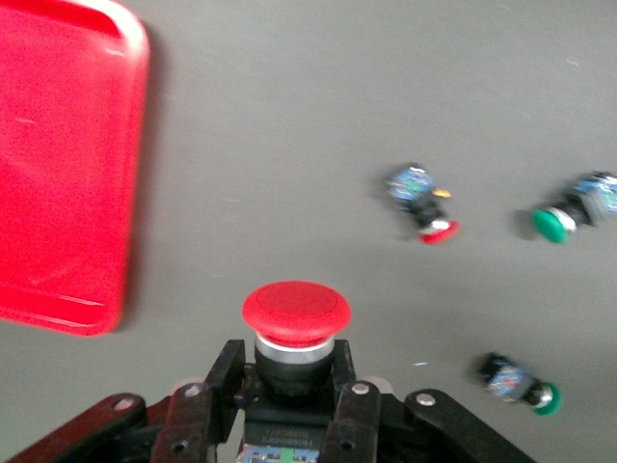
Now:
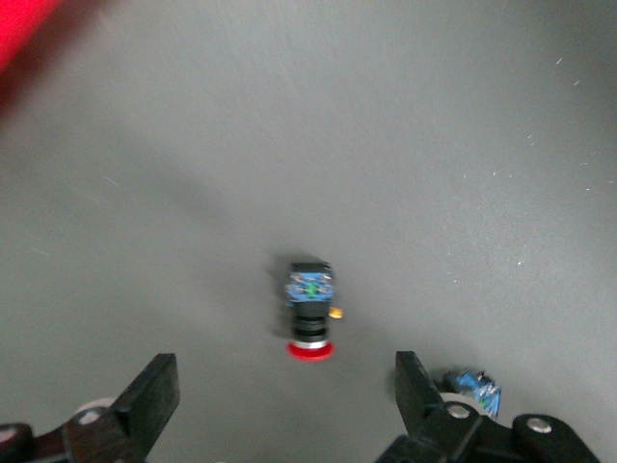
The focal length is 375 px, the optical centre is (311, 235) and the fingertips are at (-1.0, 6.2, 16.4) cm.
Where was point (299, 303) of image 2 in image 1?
[409, 201]
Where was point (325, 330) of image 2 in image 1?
[440, 211]
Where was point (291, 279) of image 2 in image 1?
[391, 186]
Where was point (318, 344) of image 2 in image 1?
[441, 225]
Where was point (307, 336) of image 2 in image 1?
[429, 222]
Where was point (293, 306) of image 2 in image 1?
[406, 206]
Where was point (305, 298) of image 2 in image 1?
[411, 194]
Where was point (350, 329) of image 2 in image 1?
[461, 201]
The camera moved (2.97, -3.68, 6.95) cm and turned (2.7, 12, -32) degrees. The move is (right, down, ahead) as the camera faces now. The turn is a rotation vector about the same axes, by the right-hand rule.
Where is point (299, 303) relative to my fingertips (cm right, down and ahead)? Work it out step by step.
Same point in image 1: (409, 201)
Lens distortion: small
Corrected for the turn = (409, 201) rotated by (-2.7, -12, 32) degrees = (330, 253)
Parallax in y = 253 - 303 = -50 px
Pixels from centre = 253 - 235 = 18 px
Depth = (focal length * move down - pixels from centre * move ahead) / parallax = (375 * (-3.68) - 18 * 6.95) / (-50) = (-1380 - 125.1) / (-50) = -1505.1 / (-50) = 30.1 cm
Right of the camera = (x - centre x) * depth / focal length = (299 - 311) * 30.1 / 375 = -1.0 cm
Down from the camera = (y - centre y) * depth / focal length = (303 - 235) * 30.1 / 375 = 5.5 cm
Offset = (right, down, depth) - fingertips = (-1.0, 5.5, 30.1) - (-1.0, 6.2, 16.4) = (0.0, -0.7, 13.7) cm
Would the fingertips close on that exact spot? no
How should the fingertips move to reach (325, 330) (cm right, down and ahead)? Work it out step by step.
Same point in image 1: (440, 211)
Lens distortion: small
Corrected for the turn = (440, 211) rotated by (-2.7, -12, 32) degrees = (350, 276)
Parallax in y = 276 - 330 = -54 px
Pixels from centre = 276 - 235 = 41 px
Depth = (focal length * move down - pixels from centre * move ahead) / parallax = (375 * (-3.68) - 41 * 6.95) / (-54) = (-1380 - 284.95) / (-54) = -1664.95 / (-54) = 30.8 cm
Right of the camera = (x - centre x) * depth / focal length = (325 - 311) * 30.8 / 375 = 1.1 cm
Down from the camera = (y - centre y) * depth / focal length = (330 - 235) * 30.8 / 375 = 7.8 cm
Offset = (right, down, depth) - fingertips = (1.1, 7.8, 30.8) - (-1.0, 6.2, 16.4) = (2.1, 1.6, 14.4) cm
Would the fingertips close on that exact spot? no
